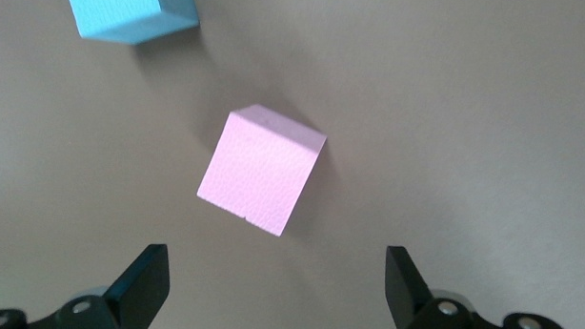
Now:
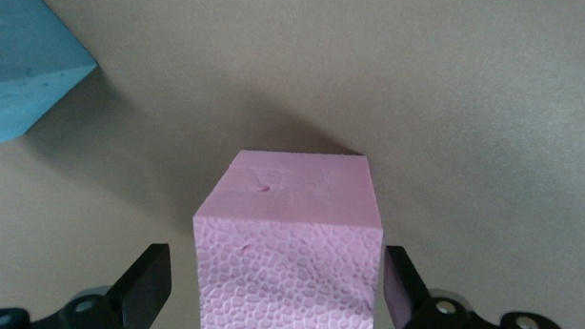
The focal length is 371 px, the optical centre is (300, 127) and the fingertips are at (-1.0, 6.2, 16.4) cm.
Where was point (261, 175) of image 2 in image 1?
[266, 117]
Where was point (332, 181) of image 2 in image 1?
[302, 133]
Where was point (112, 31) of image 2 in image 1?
[216, 8]
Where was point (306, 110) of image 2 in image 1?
[302, 100]
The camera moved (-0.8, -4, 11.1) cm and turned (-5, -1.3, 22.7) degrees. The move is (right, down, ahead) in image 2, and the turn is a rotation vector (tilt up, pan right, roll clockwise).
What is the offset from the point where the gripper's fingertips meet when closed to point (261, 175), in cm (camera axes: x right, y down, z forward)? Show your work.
Same point in image 1: (266, 117)
Lens distortion: small
Corrected for the turn = (266, 117) rotated by (5, 1.3, -22.7) degrees = (267, 98)
Disparity in y = 98 − 175 = -77 px
Pixels from centre = 98 − 127 = -29 px
Depth = (focal length × move down − pixels from centre × move ahead) / disparity = (371 × (-4) − (-29) × 11.1) / (-77) = (-1484 − (-321.9)) / (-77) = -1162.1 / (-77) = 15.1 cm
Right of the camera = (x − centre x) × depth / focal length = (261 − 300) × 15.1 / 371 = -1.6 cm
Down from the camera = (y − centre y) × depth / focal length = (175 − 127) × 15.1 / 371 = 2.0 cm
From the fingertips = (right, down, depth) − fingertips = (-1.6, 2.0, 15.1) − (-1.0, 6.2, 16.4) = (-0.6, -4.2, -1.3) cm
Would the fingertips close on that exact spot? no
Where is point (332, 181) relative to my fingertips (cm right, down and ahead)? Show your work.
Same point in image 1: (302, 133)
Lens distortion: small
Corrected for the turn = (302, 133) rotated by (5, 1.3, -22.7) degrees = (306, 99)
Disparity in y = 99 − 181 = -82 px
Pixels from centre = 99 − 127 = -28 px
Depth = (focal length × move down − pixels from centre × move ahead) / disparity = (371 × (-4) − (-28) × 11.1) / (-82) = (-1484 − (-310.8)) / (-82) = -1173.2 / (-82) = 14.3 cm
Right of the camera = (x − centre x) × depth / focal length = (332 − 300) × 14.3 / 371 = 1.2 cm
Down from the camera = (y − centre y) × depth / focal length = (181 − 127) × 14.3 / 371 = 2.1 cm
From the fingertips = (right, down, depth) − fingertips = (1.2, 2.1, 14.3) − (-1.0, 6.2, 16.4) = (2.2, -4.1, -2.1) cm
Would the fingertips close on that exact spot? no
